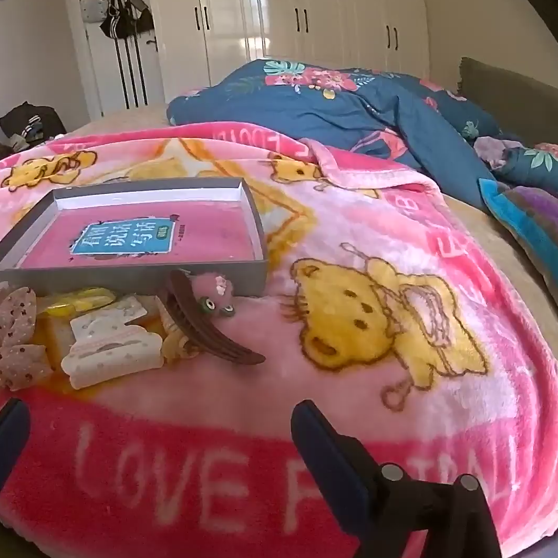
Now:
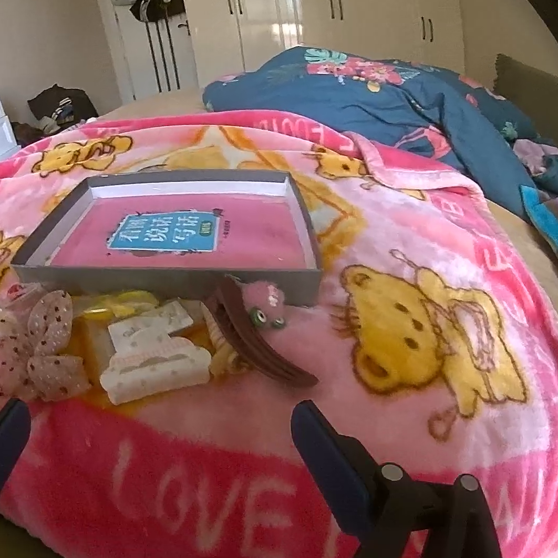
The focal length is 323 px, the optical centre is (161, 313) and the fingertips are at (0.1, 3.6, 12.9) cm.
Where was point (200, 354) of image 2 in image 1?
[153, 339]
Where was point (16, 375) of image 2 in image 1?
out of view
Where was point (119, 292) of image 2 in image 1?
[80, 290]
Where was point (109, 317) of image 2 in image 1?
[70, 312]
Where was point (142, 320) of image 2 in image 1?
[100, 313]
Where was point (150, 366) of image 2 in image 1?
[106, 351]
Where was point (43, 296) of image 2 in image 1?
[10, 293]
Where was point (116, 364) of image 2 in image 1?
[75, 351]
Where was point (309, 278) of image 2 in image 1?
[256, 269]
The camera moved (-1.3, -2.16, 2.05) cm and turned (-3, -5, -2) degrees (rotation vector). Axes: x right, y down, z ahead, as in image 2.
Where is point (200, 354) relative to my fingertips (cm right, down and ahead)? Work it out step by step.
Match in image 1: (153, 339)
Lens distortion: small
Corrected for the turn = (153, 339) rotated by (3, 5, 2) degrees = (181, 322)
Shift in y = 322 - 354 = -32 px
Pixels from centre = 322 - 313 = 9 px
Depth = (focal length * move down - pixels from centre * move ahead) / shift = (323 * (-2.16) - 9 * 2.05) / (-32) = (-697.68 - 18.45) / (-32) = -716.13 / (-32) = 22.4 cm
Right of the camera = (x - centre x) * depth / focal length = (200 - 161) * 22.4 / 323 = 2.7 cm
Down from the camera = (y - centre y) * depth / focal length = (354 - 313) * 22.4 / 323 = 2.8 cm
Offset = (right, down, depth) - fingertips = (2.7, 2.8, 22.4) - (0.1, 3.6, 12.9) = (2.6, -0.8, 9.5) cm
Between the fingers? no
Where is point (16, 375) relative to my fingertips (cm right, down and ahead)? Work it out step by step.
Match in image 1: out of view, so can't triangulate
Estimated depth: about 22.6 cm
Right of the camera: about -11.0 cm
Down from the camera: about 4.7 cm
Offset = (right, down, depth) - fingertips = (-11.0, 4.7, 22.6) - (0.1, 3.6, 12.9) = (-11.1, 1.1, 9.7) cm
Between the fingers? no
